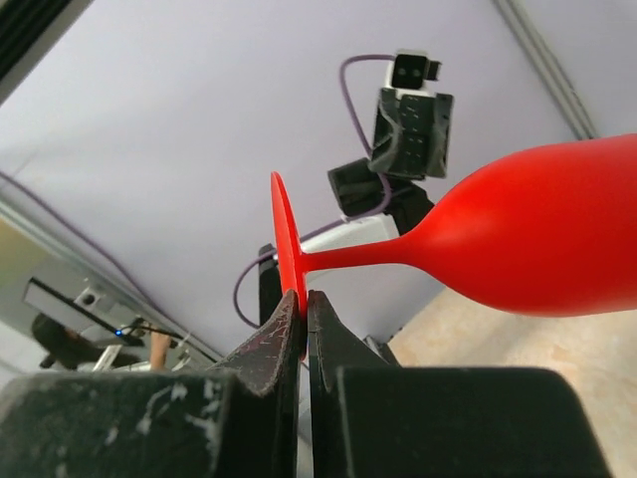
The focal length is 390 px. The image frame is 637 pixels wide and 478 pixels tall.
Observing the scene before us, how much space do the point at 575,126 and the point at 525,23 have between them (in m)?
0.28

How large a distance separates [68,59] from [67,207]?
288mm

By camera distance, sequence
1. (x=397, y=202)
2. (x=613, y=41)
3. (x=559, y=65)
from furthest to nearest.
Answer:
(x=559, y=65), (x=613, y=41), (x=397, y=202)

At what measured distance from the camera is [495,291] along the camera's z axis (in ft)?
0.49

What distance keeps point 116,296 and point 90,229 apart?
0.513ft

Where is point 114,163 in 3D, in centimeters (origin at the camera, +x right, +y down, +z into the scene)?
(-41.5, -16.0, 79.0)

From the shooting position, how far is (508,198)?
5.91 inches

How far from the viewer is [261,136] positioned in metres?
0.82

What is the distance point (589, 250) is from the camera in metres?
0.13

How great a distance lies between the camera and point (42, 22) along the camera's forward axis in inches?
90.45

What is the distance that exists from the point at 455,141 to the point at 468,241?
817 mm

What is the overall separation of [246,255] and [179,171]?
23.4 cm

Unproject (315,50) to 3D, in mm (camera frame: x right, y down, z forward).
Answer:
(-7, -385, 778)

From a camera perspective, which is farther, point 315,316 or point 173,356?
point 173,356

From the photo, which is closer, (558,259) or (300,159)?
(558,259)

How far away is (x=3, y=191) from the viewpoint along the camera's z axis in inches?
30.36

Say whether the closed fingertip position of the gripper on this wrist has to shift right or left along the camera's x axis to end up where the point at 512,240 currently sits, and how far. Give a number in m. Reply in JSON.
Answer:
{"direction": "right", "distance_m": 0.075}

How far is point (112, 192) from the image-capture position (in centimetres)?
80.8

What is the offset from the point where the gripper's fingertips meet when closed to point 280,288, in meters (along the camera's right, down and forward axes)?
(-0.050, 0.045, 0.405)

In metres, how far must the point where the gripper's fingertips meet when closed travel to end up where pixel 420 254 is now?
0.05

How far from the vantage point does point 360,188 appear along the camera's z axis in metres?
0.52

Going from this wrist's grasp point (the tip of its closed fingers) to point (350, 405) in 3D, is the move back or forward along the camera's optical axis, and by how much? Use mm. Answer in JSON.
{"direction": "back", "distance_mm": 114}

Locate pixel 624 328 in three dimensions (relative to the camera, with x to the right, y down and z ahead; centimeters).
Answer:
(46.9, 13.2, 59.1)

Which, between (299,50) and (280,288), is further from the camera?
(299,50)

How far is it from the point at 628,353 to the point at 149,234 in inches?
35.00

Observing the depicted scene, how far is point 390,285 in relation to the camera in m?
0.99

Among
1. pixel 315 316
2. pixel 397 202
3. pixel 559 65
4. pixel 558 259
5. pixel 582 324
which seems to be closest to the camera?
pixel 315 316
